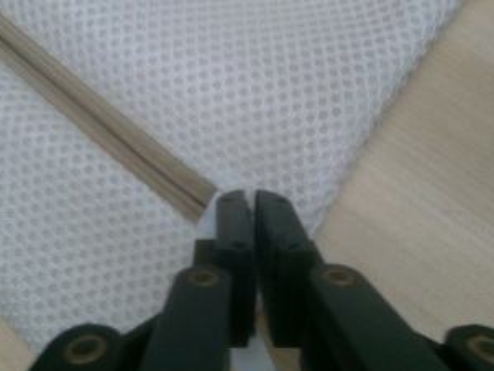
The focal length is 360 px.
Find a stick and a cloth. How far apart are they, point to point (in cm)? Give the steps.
Stick: pixel (84, 110), depth ≈ 10.3 cm
Cloth: pixel (240, 84), depth ≈ 9.8 cm
Offset across the image ≈ 4.5 cm
Depth offset = 10.3 - 9.8 = 0.5 cm
Distance = √(offset across the image² + depth offset²) = √(4.5² + 0.5²) = 4.5 cm
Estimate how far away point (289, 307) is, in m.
0.07
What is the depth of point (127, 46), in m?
0.10
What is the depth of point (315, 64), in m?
0.10
